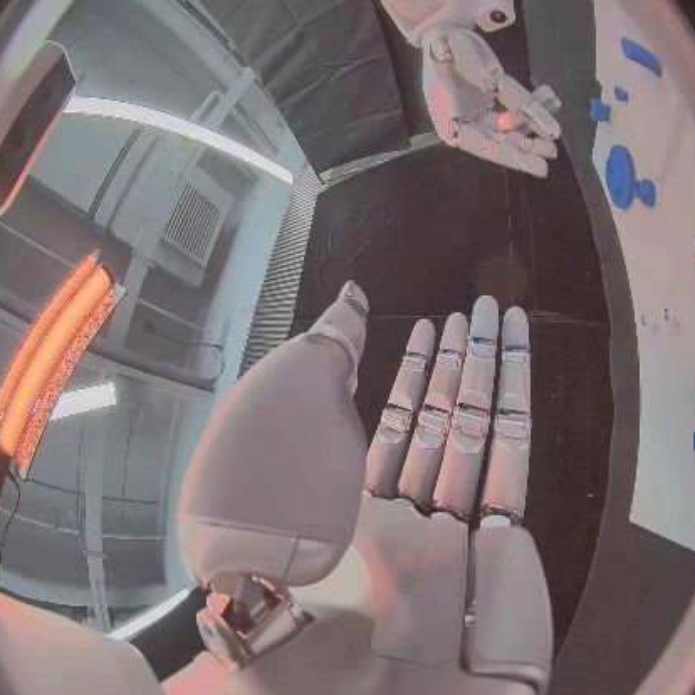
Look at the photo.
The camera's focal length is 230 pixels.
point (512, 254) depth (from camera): 637 millimeters
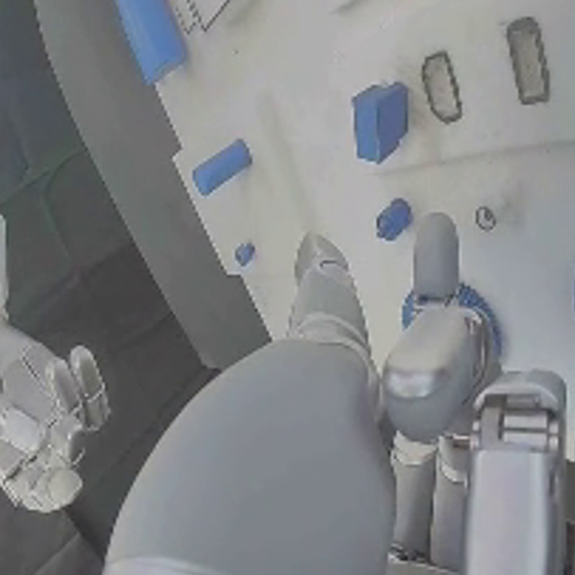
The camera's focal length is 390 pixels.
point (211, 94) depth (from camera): 268 millimeters
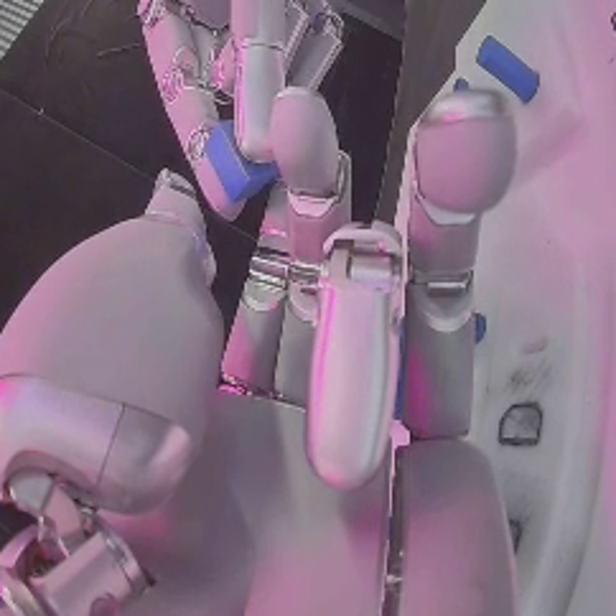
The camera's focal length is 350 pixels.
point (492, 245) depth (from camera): 204 millimeters
